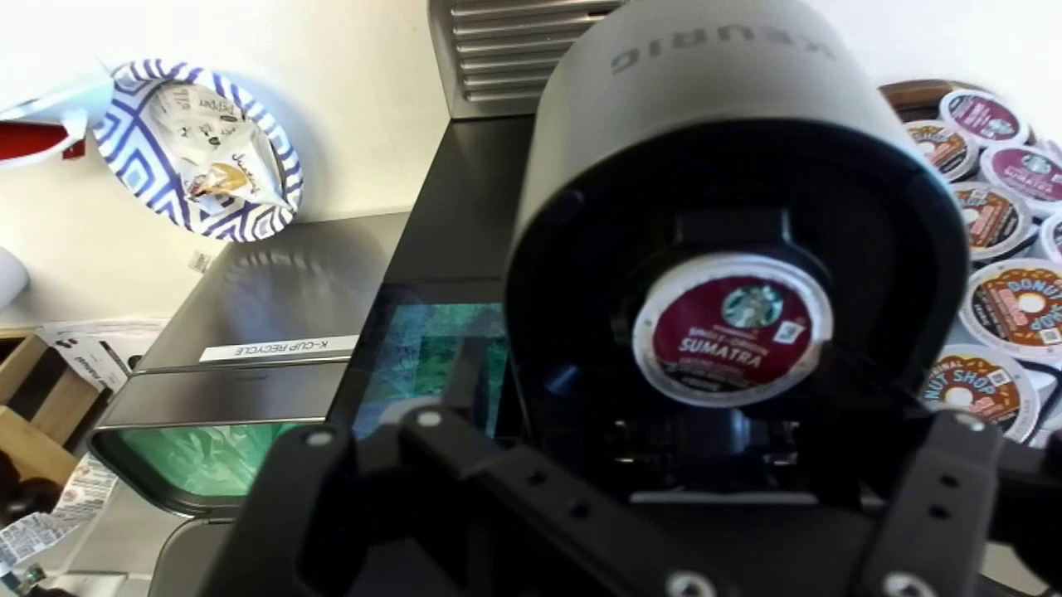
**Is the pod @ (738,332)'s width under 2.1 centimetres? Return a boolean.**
false

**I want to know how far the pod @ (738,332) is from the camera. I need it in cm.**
15.7 centimetres

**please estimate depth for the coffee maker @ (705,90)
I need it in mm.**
138 millimetres

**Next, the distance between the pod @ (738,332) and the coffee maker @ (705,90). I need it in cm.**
6.1 centimetres

